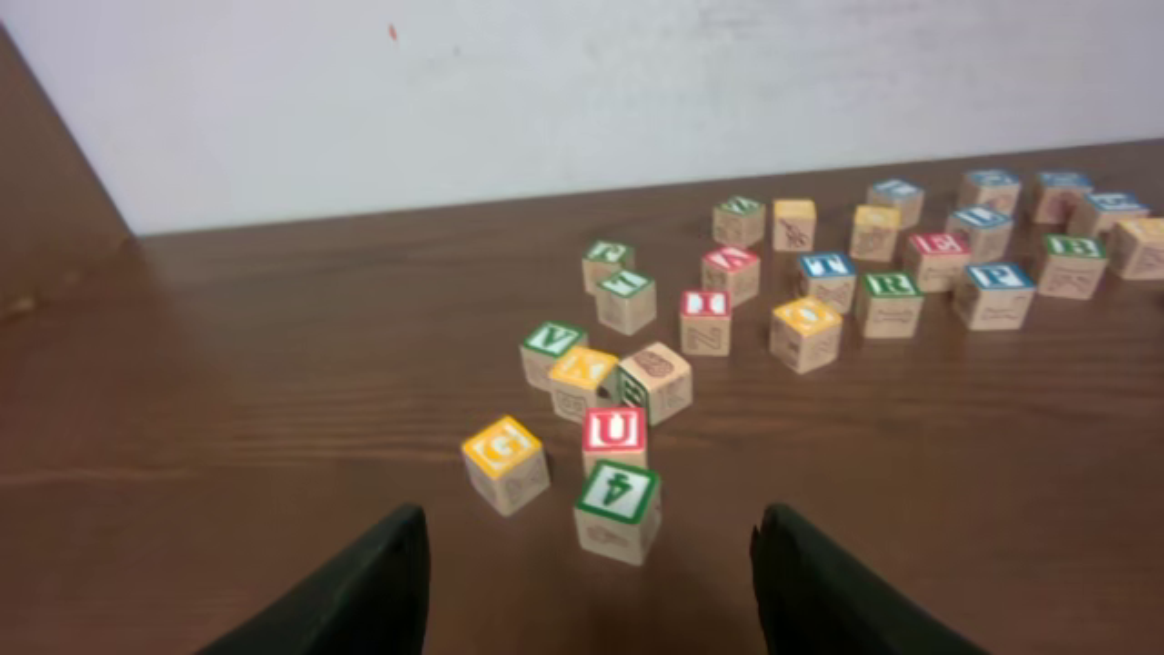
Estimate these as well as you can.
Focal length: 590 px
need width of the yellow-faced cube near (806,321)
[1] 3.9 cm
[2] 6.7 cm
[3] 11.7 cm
[1] 3.9 cm
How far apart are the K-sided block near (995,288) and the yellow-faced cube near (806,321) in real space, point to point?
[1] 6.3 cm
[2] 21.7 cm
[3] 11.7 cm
[3] 11.7 cm
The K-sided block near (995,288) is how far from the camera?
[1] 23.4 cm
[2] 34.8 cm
[2] 34.8 cm
